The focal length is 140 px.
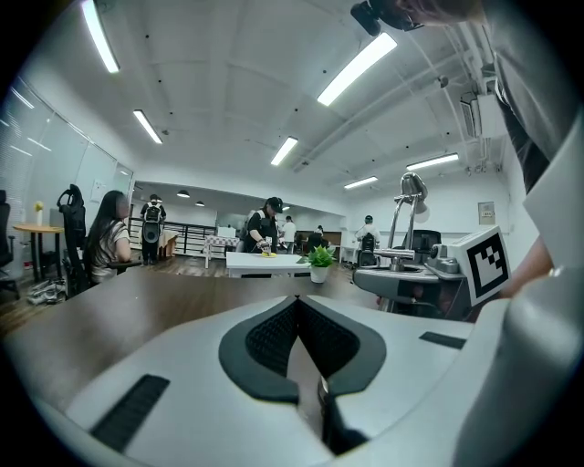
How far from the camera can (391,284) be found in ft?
0.419

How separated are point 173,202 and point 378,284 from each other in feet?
19.817

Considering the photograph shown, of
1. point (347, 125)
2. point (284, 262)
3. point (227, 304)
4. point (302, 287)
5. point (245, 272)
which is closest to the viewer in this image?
point (227, 304)

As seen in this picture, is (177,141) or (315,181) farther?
(315,181)

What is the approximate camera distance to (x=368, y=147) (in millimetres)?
2890

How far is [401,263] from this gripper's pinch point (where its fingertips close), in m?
0.147

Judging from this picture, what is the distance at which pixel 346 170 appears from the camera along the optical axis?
13.525 ft

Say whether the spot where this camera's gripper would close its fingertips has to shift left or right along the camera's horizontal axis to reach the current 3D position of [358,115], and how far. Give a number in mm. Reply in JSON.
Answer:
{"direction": "right", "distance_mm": 1225}

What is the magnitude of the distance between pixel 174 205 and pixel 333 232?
20.370 ft

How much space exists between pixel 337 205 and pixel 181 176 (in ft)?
18.291

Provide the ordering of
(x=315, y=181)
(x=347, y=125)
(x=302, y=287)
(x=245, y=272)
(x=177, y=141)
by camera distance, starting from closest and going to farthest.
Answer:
1. (x=302, y=287)
2. (x=245, y=272)
3. (x=347, y=125)
4. (x=177, y=141)
5. (x=315, y=181)

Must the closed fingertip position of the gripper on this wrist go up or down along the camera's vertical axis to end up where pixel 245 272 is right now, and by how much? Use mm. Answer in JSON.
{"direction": "down", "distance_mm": 254}

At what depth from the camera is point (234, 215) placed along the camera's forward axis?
5.046 metres

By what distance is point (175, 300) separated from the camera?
380mm

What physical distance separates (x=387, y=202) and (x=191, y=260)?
21.046 ft

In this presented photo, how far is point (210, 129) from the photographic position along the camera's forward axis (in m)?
2.709

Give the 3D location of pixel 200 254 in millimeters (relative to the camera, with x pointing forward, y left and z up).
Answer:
(3711, 2825, -697)

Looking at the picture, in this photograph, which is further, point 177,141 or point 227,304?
point 177,141

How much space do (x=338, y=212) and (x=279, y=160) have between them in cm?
343.2

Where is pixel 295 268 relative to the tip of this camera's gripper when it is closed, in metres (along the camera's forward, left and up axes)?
(1.063, -0.010, -0.265)

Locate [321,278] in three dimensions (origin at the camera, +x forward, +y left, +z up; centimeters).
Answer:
(76.0, -16.4, -26.8)

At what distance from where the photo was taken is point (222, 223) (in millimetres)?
4945

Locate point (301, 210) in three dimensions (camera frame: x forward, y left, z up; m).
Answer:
(5.334, -0.330, 0.858)

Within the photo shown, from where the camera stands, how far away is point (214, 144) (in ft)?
11.127

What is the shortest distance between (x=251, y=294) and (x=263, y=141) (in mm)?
3956

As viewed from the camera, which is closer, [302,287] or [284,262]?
[302,287]

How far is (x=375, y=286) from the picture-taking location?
0.140m
